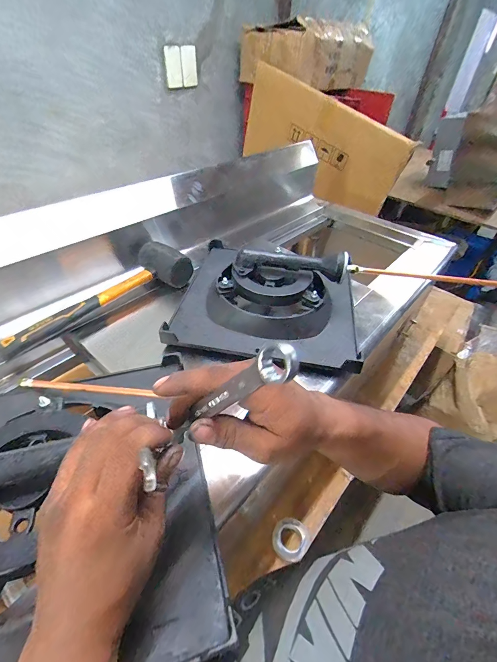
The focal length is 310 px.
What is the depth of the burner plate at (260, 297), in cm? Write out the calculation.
Endpoints: (159, 331), (362, 359)
Actual span ≈ 32.5 cm
Span in pixels = √((362 − 159)² + (359 − 331)²) = 205 px
Depth = focal length × actual span / span in pixels = 310 × 32.5 / 205 = 49.1 cm
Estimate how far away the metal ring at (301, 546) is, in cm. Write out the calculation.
Endpoints: (290, 518), (290, 563)
Actual span ≈ 8.1 cm
Span in pixels = 563 − 518 = 45 px
Depth = focal length × actual span / span in pixels = 310 × 8.1 / 45 = 55.8 cm
